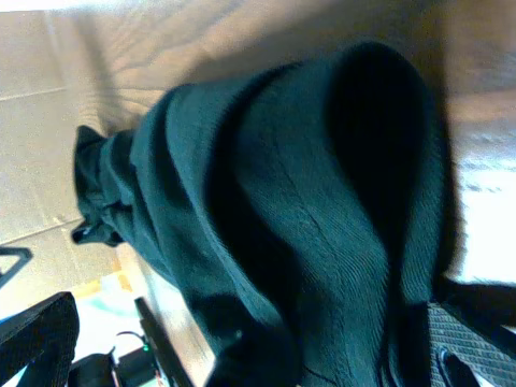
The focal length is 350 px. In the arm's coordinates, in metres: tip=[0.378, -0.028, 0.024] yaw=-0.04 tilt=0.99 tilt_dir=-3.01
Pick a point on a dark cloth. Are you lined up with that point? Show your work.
Dark cloth: pixel (270, 189)
Where the gripper would land if it went straight down: (287, 297)
Error right in the image ~ -0.009 m
Error up in the image ~ 0.033 m
Image right, in the arm's axes = (cos(yaw), sin(yaw)) = (cos(-0.04), sin(-0.04)) = (0.999, -0.040)
Image up, in the arm's axes = (-sin(yaw), cos(yaw)) = (0.040, 0.999)
Move = error right * image right + error up * image up = -0.009 * (0.999, -0.040) + 0.033 * (0.040, 0.999) = (-0.008, 0.033) m
Target = tip + move = (0.378, -0.028) + (-0.008, 0.033) = (0.370, 0.005) m
Length of the move = sqrt((-0.008)**2 + 0.033**2) = 0.034 m
Lined up (within 0.02 m)? 0.034 >= 0.02, so no
